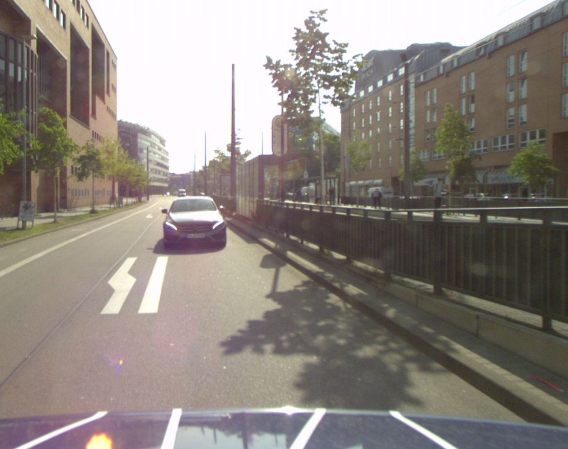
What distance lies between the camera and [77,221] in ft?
74.4

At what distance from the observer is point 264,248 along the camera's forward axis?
1166cm

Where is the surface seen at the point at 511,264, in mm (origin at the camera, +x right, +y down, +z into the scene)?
(1808, 320, 4198)

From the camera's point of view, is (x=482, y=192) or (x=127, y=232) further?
(x=482, y=192)

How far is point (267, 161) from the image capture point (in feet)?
58.1

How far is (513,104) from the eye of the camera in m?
51.3

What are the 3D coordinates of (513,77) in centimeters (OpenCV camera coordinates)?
(2285, -1562, 5117)

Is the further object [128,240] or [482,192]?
[482,192]

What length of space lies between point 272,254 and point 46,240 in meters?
9.60

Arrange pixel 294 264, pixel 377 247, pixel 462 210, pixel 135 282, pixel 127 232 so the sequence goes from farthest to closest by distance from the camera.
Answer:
pixel 462 210 → pixel 127 232 → pixel 294 264 → pixel 135 282 → pixel 377 247

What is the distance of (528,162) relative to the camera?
1576 inches

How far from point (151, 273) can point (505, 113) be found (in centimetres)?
5243

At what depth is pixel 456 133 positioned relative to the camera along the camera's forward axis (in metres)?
24.1

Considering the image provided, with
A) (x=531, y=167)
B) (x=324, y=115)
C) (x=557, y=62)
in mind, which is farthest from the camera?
(x=557, y=62)

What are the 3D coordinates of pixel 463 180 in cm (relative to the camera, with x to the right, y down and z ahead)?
(1755, -482, 5020)

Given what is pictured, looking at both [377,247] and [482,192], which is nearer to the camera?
[377,247]

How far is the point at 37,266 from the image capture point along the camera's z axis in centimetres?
932

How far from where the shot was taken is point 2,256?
429 inches

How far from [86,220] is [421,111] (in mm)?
56337

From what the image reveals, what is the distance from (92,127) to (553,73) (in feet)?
147

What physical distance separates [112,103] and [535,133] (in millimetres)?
49573

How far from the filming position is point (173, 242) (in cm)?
1236

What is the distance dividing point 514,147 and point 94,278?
184 feet
